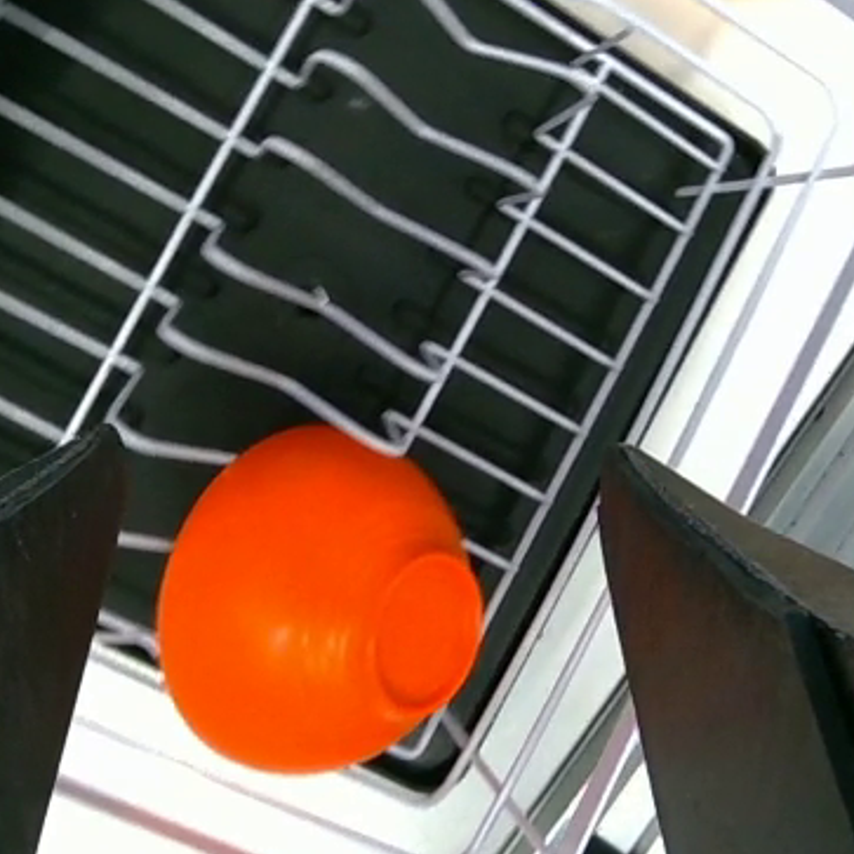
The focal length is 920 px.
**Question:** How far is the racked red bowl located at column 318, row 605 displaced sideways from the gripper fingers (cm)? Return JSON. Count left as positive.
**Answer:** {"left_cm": 1.6}

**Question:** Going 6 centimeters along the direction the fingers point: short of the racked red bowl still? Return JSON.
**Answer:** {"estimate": false}

